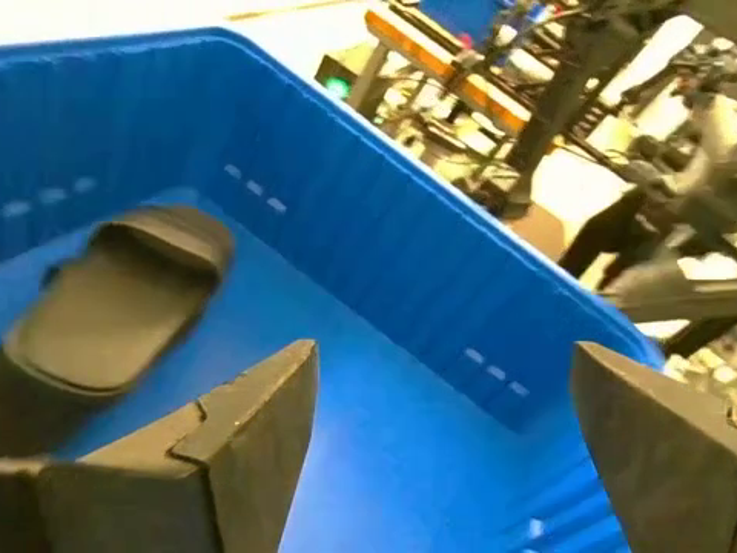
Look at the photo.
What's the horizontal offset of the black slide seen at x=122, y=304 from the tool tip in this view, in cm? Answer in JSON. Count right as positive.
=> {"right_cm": -22.3}
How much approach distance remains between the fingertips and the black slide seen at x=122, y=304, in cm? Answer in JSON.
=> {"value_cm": 23.8}
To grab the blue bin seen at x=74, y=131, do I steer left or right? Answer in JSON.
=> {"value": "left"}
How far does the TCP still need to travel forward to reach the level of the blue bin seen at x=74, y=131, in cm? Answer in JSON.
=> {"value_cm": 32.4}
